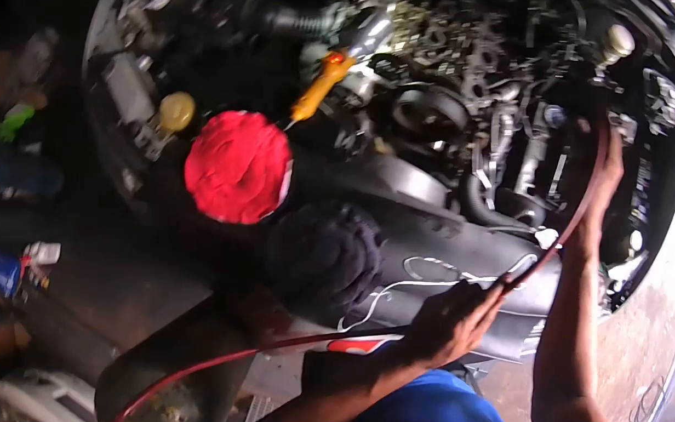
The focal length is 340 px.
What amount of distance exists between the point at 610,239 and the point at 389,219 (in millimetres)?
572

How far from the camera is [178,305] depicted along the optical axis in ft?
4.665

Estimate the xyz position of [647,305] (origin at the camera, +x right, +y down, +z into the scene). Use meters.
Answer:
(2.316, 0.775, 1.677)

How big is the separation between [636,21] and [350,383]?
40.06 inches

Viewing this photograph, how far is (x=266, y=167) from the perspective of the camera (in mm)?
548

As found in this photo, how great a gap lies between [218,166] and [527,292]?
0.629 metres

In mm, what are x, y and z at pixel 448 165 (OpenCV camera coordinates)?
(252, -103, 735)

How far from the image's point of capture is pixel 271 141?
0.537m

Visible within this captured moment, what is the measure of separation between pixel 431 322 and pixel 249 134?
0.399m

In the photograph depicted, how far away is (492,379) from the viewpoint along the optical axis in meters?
1.587

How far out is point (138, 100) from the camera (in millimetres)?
574

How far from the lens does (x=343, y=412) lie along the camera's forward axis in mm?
355

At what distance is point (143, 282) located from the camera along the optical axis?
1.427 m

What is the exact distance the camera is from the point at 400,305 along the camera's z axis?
1.942 feet

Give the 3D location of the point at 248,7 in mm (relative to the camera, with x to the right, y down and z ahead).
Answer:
(-173, -370, 527)

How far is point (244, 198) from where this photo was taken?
1.852 feet

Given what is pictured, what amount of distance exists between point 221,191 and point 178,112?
0.570 feet
